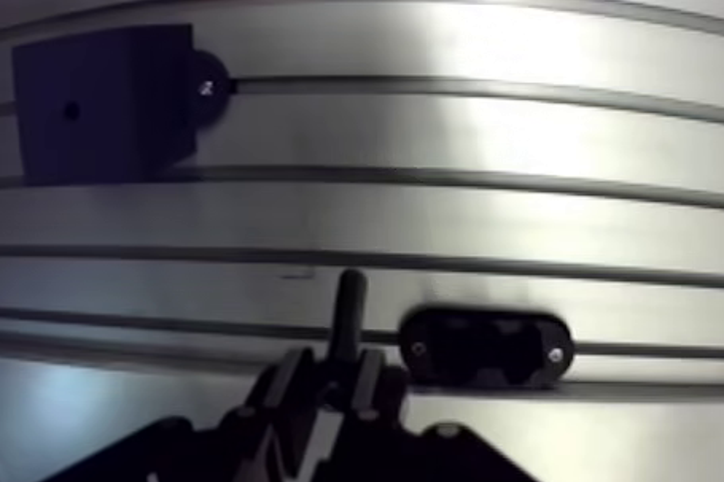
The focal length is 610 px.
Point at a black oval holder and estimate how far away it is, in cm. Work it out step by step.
Position in the image: (486, 347)
Endpoints: (398, 344), (574, 351)
Size in pixels = sqrt((574 - 398)^2 + (351 - 344)^2) = 176 px
Physical size ≈ 10.5 cm
Distance from the camera = focal length * physical size / size in pixels = 610 * 10.5 / 176 = 36.4 cm
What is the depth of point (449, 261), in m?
0.35
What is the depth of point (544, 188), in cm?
32.9
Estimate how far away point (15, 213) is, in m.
0.34
